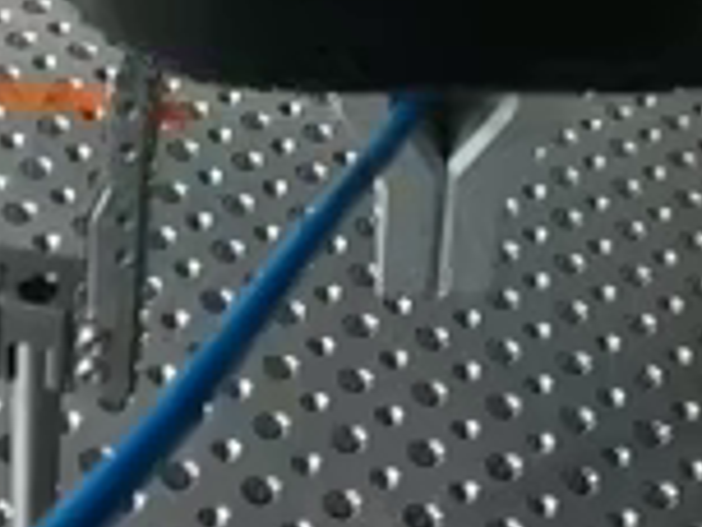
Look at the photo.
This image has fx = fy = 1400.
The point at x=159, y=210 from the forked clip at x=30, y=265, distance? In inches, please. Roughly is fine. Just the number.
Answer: 8
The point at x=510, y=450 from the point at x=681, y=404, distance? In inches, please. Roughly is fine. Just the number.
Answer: 2
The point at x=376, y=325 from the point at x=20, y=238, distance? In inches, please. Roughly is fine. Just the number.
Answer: 4
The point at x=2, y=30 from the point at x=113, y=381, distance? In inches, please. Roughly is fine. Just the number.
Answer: 11
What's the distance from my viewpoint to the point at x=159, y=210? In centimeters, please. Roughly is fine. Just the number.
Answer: 40
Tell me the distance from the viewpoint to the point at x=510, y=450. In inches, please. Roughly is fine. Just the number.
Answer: 14
